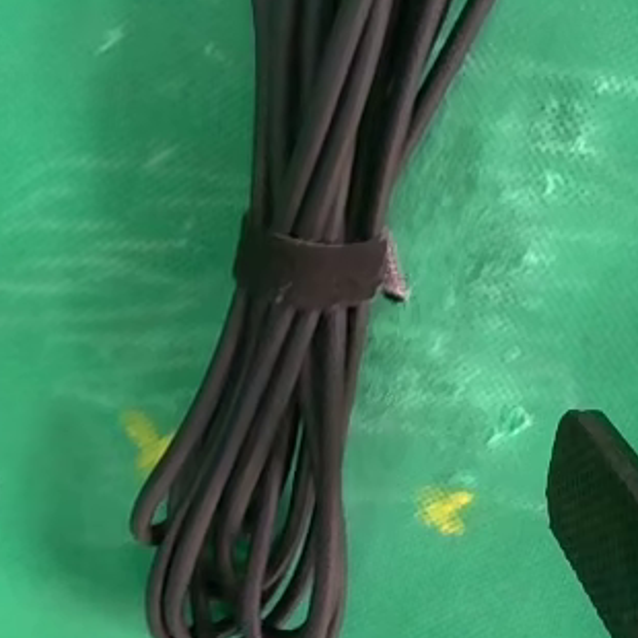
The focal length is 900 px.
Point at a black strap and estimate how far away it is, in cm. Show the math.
Location: (303, 274)
Edge pixels: (235, 258), (381, 280)
Size in pixels = √((381 - 235)² + (280 - 258)²) = 148 px
True size ≈ 2.6 cm
Distance from the camera = focal length · true size / size in pixels = 900 · 2.6 / 148 = 15.8 cm
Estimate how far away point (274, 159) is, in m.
0.152
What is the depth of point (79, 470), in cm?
19.4
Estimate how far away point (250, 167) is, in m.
0.170
